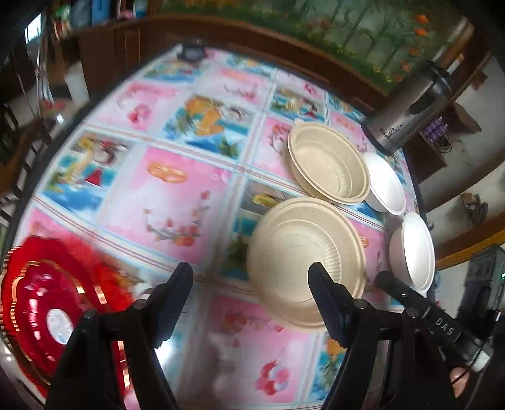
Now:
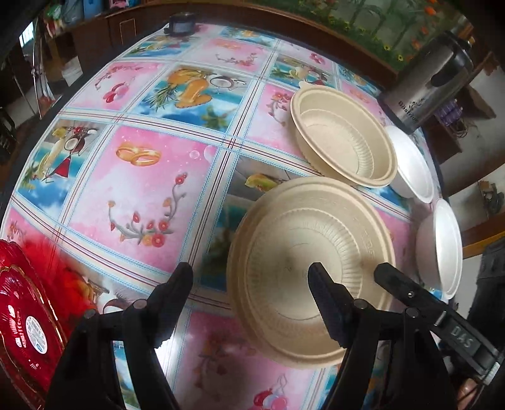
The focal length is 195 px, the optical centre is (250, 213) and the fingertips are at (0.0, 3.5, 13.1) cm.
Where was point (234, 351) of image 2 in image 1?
[247, 326]
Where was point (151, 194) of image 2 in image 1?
[181, 205]
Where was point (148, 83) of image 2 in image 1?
[169, 109]
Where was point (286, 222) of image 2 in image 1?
[284, 230]
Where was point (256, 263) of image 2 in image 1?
[263, 260]
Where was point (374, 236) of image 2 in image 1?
[350, 243]
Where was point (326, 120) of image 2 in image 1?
[315, 149]
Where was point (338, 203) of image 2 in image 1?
[322, 217]
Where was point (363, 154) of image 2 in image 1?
[343, 177]
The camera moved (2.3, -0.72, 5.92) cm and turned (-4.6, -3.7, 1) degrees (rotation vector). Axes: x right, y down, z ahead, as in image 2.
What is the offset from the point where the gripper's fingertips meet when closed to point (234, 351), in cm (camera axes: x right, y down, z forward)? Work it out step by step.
In image 1: (247, 326)
Lens distortion: too large to triangulate
Depth by eye ~ 12.9 cm
Right of the camera ~ -1.3 cm
Down from the camera ~ 11.2 cm
Offset = (right, down, depth) - fingertips = (-1.3, 11.2, 12.9) - (0.0, 3.5, 13.1) = (-1.3, 7.7, -0.2) cm
Between the fingers? no
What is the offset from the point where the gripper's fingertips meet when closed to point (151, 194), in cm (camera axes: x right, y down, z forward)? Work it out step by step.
In image 1: (181, 205)
Lens distortion: too large to triangulate
Depth by eye ~ 15.6 cm
Right of the camera ~ -8.8 cm
Down from the camera ~ -1.7 cm
Offset = (right, down, depth) - fingertips = (-8.8, -1.7, 15.6) - (0.0, 3.5, 13.1) = (-8.8, -5.2, 2.5) cm
Between the fingers? no
